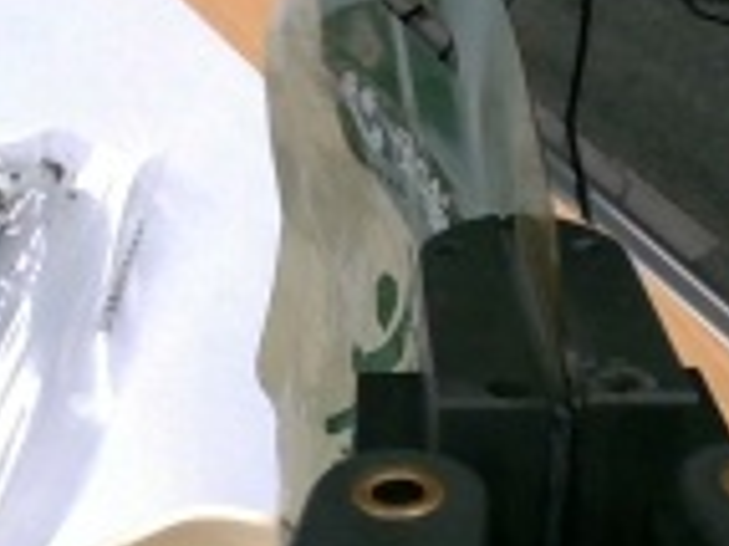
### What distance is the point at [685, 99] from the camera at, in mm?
~1608 millimeters

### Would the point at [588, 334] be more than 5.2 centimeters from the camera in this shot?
yes

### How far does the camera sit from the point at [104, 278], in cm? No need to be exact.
~36 centimeters

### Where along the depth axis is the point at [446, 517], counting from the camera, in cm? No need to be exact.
~7 centimeters

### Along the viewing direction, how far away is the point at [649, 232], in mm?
~1417 millimeters

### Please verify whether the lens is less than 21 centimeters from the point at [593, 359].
yes

